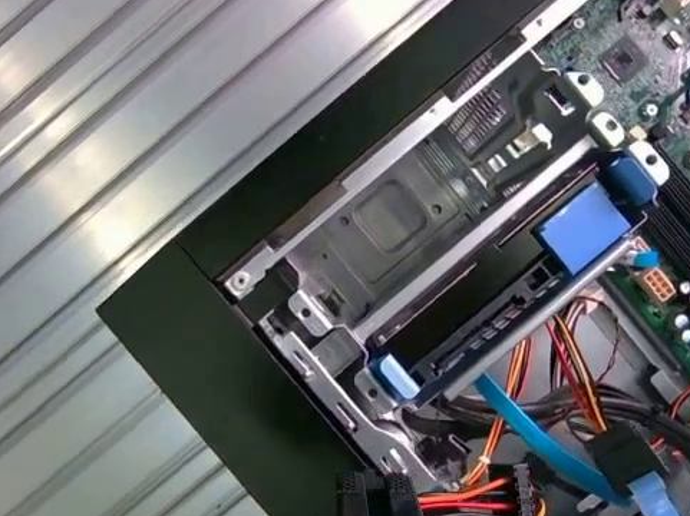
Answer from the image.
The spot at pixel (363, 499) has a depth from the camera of 0.125 meters.
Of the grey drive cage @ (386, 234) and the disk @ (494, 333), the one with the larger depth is the grey drive cage.
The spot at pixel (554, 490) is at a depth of 0.342 meters.
